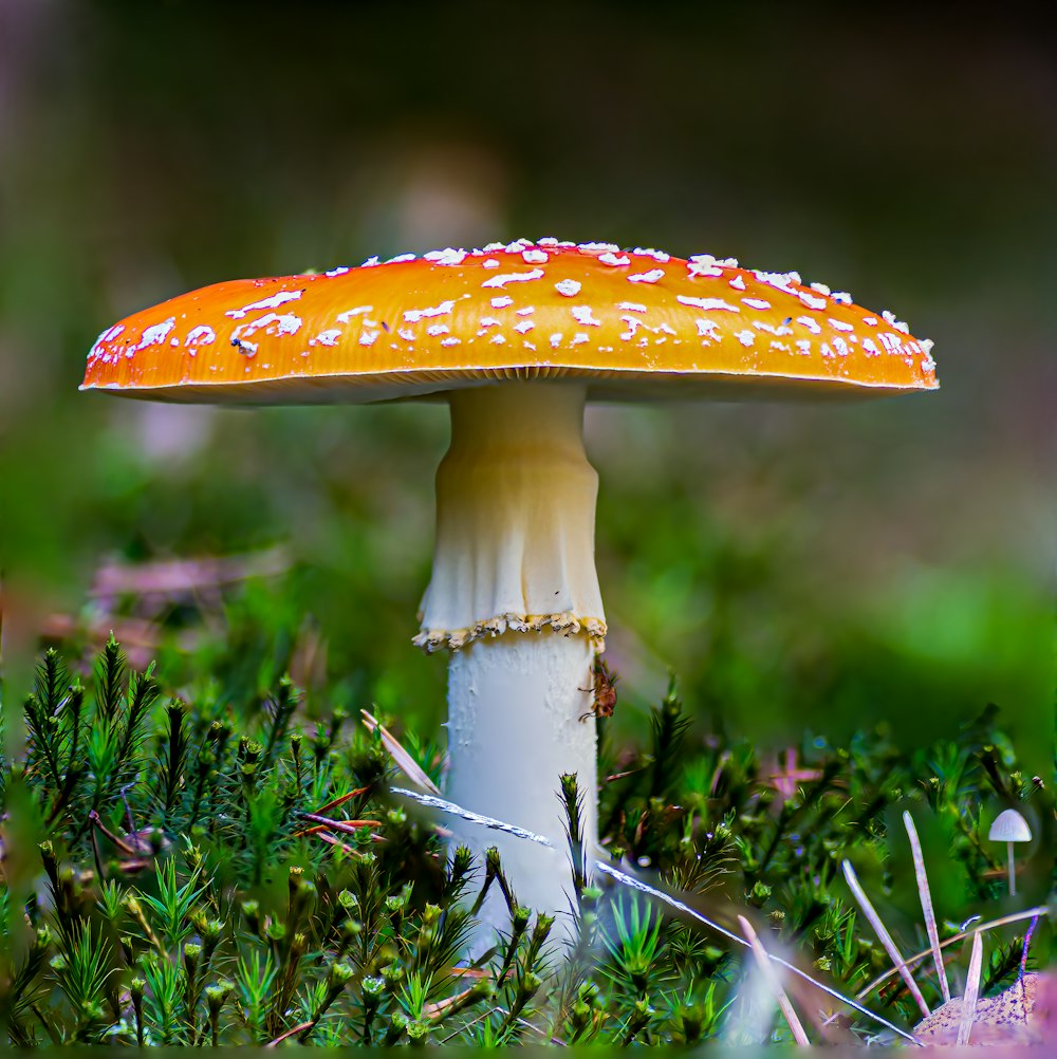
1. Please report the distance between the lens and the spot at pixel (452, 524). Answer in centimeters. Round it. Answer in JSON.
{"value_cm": 25}
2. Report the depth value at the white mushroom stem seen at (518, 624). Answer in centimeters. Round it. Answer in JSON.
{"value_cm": 24}
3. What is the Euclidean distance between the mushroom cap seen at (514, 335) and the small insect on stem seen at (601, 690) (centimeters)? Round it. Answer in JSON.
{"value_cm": 8}
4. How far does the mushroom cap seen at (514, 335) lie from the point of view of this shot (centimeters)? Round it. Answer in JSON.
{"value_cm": 20}
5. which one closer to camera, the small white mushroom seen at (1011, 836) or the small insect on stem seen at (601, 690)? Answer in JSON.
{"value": "small white mushroom"}
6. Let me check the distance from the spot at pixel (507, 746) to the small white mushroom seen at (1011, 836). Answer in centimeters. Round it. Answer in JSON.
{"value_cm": 8}
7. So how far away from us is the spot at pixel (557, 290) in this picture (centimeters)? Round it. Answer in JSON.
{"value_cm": 20}
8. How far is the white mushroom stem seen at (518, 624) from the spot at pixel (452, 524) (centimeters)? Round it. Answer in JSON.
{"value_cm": 2}
